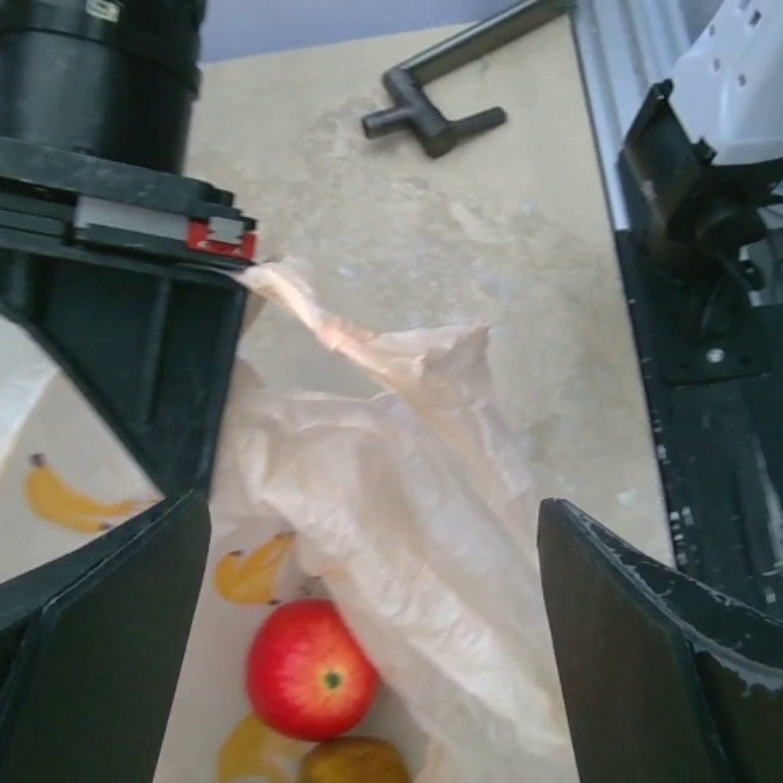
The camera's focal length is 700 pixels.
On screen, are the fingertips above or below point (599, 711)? above
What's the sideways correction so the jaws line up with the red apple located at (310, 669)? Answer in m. left: 0.044 m
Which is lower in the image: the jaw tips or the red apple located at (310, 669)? the red apple located at (310, 669)
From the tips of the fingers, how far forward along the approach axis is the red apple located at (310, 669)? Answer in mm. 62 mm
